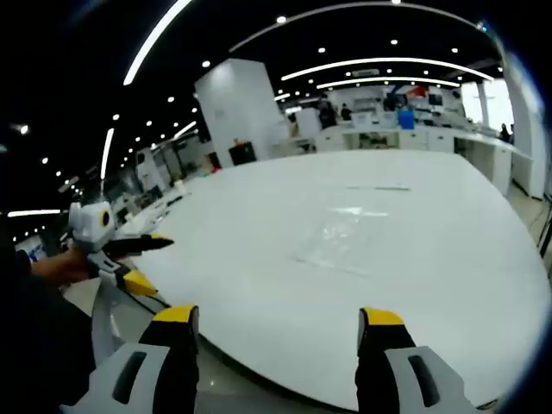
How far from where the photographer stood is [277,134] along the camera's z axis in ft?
8.89

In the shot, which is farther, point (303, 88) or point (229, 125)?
point (303, 88)

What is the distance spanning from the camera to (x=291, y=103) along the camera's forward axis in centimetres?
447.8

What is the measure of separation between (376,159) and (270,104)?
272.3 centimetres

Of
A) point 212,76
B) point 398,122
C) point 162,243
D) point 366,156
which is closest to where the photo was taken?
point 162,243

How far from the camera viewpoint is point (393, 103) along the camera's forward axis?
3606mm

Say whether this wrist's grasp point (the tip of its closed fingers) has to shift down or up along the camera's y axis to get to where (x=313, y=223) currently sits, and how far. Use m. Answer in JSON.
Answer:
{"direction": "up", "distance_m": 0.045}

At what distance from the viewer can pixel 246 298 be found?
302mm

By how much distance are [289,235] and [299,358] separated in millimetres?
294

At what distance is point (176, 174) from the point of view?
439.3 centimetres

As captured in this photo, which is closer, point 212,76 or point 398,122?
point 398,122

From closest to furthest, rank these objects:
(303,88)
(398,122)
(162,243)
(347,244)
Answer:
1. (162,243)
2. (347,244)
3. (398,122)
4. (303,88)

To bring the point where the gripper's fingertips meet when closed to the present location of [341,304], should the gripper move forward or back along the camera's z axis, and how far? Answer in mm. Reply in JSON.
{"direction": "forward", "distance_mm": 116}

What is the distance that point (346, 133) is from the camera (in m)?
2.15

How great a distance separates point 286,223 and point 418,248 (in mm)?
333

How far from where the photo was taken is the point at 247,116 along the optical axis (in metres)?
2.46

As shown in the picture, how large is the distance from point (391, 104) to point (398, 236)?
5585 mm

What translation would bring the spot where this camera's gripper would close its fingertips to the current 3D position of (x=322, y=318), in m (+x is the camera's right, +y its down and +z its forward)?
(0.054, 0.089, 0.105)

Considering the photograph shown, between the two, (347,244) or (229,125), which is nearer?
(347,244)

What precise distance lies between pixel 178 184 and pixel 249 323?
153.0 cm

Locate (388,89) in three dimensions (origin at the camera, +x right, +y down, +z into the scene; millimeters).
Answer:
(3192, -3746, 3490)

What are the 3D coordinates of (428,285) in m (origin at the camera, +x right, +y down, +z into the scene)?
(0.242, 0.106, 0.203)

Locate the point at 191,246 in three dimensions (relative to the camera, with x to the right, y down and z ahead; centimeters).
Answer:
(-26.6, 8.3, 52.3)

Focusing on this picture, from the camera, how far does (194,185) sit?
1.45m

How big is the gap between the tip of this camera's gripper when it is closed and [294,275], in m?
0.20

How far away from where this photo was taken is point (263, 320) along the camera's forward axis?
255 millimetres

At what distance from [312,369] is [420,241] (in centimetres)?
31.0
